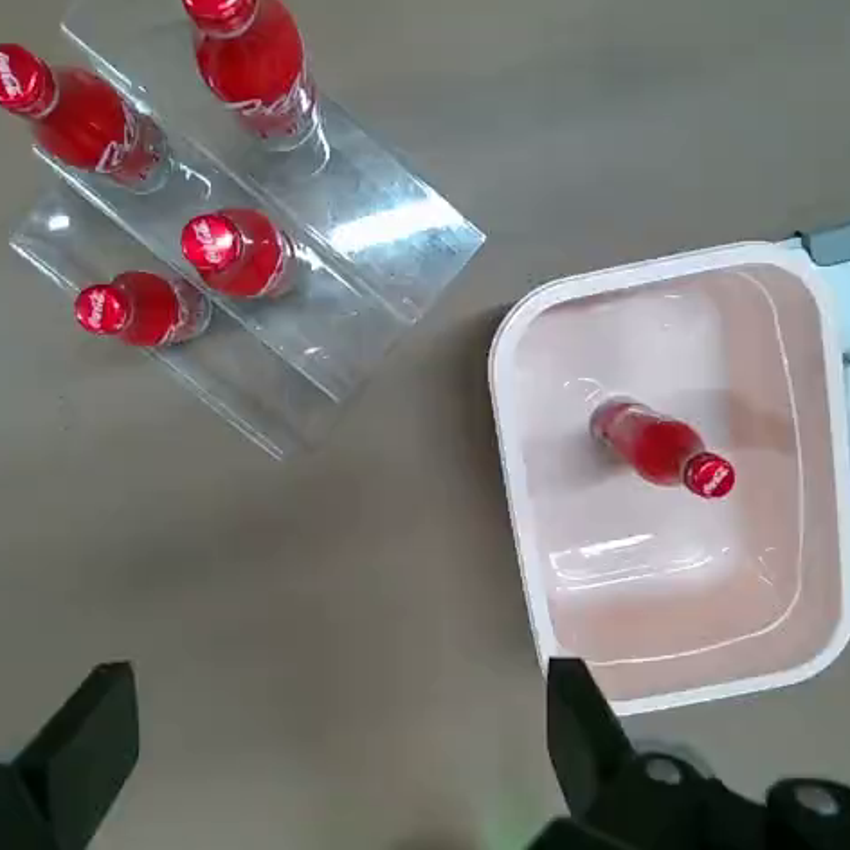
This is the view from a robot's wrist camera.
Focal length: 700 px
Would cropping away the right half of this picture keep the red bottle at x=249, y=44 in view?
yes
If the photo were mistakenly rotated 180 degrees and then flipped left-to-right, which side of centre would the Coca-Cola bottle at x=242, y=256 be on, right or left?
left
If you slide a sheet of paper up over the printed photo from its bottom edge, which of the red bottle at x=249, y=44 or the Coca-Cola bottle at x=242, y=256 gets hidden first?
the Coca-Cola bottle
